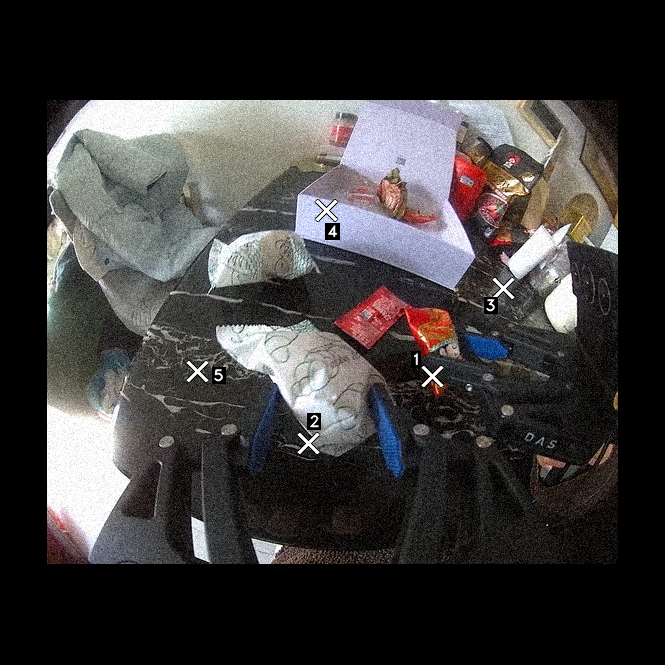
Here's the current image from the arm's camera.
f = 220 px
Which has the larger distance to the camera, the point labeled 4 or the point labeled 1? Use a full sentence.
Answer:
As for the point labeled 4 and the point labeled 1, the farther away is the point labeled 4.
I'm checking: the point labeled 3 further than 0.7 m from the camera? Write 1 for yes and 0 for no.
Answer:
0
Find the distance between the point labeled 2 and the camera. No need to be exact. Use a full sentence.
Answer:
Looking through the camera, the point labeled 2 is about 0.14 m away.
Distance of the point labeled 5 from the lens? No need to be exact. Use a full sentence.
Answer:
Judging by eye, the point labeled 5 is 0.15 m from the camera.
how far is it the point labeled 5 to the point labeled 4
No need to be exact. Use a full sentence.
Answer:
The distance from the point labeled 5 to the point labeled 4 is 0.21 m.
